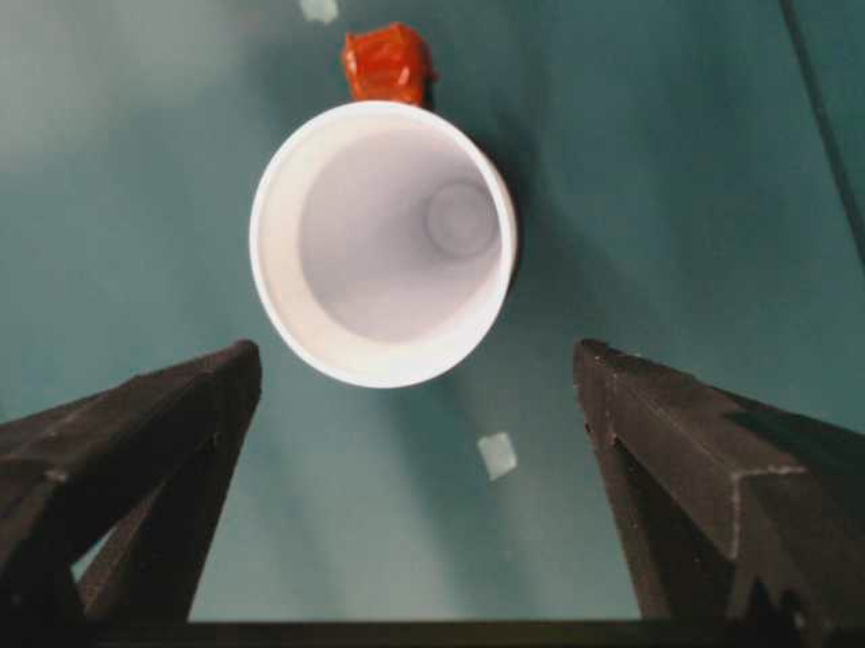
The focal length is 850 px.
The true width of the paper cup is 0.079 meters.
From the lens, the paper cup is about 0.299 meters away.
